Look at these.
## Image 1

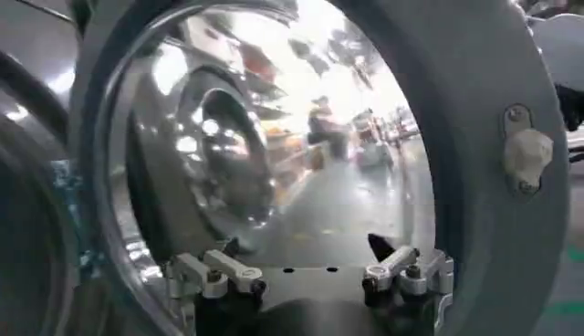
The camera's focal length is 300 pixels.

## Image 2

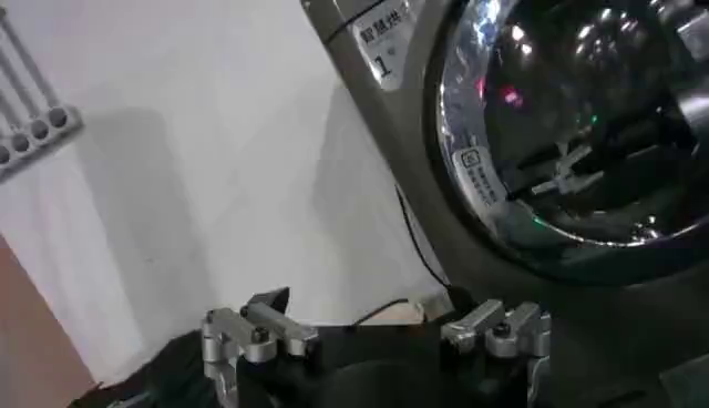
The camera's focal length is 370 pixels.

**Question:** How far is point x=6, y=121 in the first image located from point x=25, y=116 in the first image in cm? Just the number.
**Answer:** 2.3

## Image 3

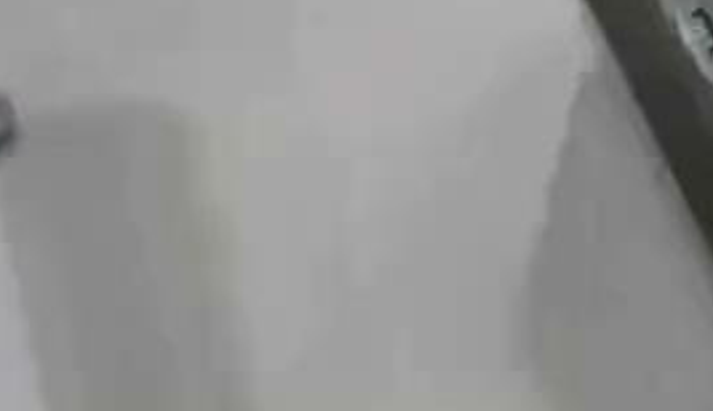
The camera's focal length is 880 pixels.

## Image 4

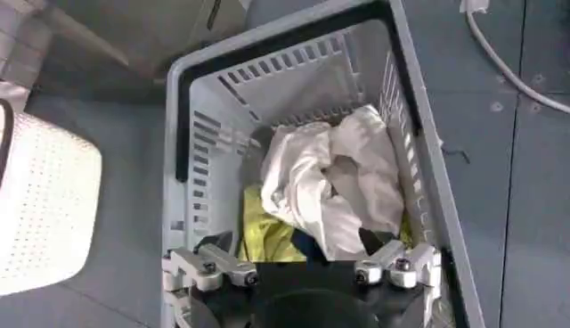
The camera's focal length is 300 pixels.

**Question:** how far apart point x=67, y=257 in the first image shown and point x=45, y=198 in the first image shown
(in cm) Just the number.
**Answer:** 8.1

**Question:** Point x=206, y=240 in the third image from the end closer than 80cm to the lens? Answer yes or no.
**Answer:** no

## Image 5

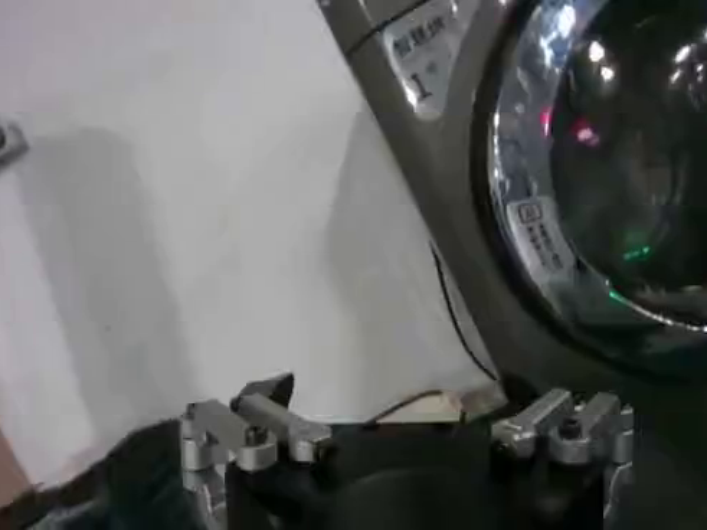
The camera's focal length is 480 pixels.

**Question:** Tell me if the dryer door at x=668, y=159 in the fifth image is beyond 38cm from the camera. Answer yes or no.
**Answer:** yes

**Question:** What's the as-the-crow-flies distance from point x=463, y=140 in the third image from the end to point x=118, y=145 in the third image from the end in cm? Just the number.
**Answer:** 62.4

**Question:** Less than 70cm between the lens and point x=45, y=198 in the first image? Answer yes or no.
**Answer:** yes

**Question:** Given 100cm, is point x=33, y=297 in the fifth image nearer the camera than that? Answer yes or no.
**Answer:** no

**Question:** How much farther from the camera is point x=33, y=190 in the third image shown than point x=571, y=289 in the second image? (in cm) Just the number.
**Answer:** 111.8

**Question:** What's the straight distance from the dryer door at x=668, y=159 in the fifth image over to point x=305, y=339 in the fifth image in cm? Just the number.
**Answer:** 115.3

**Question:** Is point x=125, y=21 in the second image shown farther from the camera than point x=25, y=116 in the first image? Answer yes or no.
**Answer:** yes

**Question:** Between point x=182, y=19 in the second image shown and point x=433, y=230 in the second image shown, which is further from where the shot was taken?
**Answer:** point x=182, y=19 in the second image shown

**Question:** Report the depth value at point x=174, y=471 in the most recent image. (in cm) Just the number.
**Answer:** 131.5

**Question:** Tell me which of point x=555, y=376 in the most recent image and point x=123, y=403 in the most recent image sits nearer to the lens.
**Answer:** point x=555, y=376 in the most recent image

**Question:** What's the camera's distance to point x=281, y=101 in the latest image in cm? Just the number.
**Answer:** 143.9

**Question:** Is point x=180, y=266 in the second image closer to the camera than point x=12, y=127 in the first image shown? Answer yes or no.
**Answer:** no

